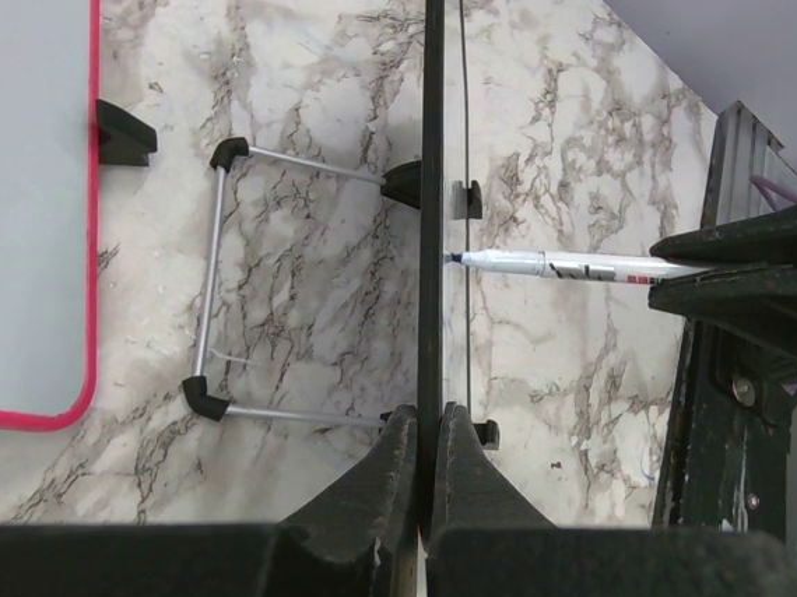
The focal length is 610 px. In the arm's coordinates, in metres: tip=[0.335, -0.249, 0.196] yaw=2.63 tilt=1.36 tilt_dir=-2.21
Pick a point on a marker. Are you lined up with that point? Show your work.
Marker: pixel (546, 264)
Spot straight below the gripper: (254, 523)
Offset right in the picture ~ 0.051 m
Offset up in the picture ~ 0.070 m
Picture right, in the arm's axes = (cos(yaw), sin(yaw)) = (cos(2.63), sin(2.63)) = (-0.872, 0.490)
Picture up, in the arm's axes = (-sin(yaw), cos(yaw)) = (-0.490, -0.872)
Move = offset right * picture right + offset up * picture up = 0.051 * (-0.872, 0.490) + 0.070 * (-0.490, -0.872) = (-0.079, -0.036) m
New position = tip + move = (0.335, -0.249) + (-0.079, -0.036) = (0.256, -0.285) m
Distance to move = sqrt((-0.079)**2 + (-0.036)**2) = 0.087 m
Lined up (within 0.02 m)? 0.087 >= 0.02, so no
